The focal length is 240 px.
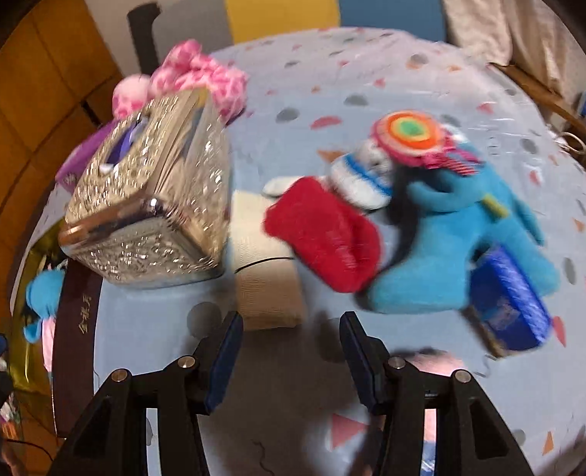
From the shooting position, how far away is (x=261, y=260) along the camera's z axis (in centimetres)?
15.5

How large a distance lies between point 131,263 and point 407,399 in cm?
17.6

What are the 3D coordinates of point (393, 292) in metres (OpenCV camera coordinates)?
(0.058, 0.031, 0.125)

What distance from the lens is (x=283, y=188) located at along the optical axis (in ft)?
0.728

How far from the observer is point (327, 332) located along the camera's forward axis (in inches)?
5.92

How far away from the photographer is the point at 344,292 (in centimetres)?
16.1

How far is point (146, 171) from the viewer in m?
0.114

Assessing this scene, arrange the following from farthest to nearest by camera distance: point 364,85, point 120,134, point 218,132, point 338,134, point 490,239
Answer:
point 364,85 → point 338,134 → point 218,132 → point 120,134 → point 490,239

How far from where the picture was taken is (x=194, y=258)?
149 mm

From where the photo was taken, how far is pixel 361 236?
15.6 centimetres

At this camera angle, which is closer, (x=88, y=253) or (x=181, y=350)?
(x=88, y=253)

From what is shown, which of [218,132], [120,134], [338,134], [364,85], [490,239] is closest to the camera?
[490,239]

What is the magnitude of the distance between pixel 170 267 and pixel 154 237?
3.7 centimetres

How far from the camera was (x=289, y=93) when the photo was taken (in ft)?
1.101

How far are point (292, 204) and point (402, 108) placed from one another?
0.244m

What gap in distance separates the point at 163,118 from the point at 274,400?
0.219 m

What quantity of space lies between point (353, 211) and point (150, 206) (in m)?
0.132

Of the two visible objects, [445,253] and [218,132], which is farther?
[218,132]

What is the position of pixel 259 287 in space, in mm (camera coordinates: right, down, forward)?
(-21, 31, 144)

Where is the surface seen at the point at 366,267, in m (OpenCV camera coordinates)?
(0.049, 0.020, 0.153)

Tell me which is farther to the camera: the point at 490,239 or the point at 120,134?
the point at 120,134

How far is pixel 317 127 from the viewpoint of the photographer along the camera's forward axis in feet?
0.877

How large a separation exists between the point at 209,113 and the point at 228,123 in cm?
13.4
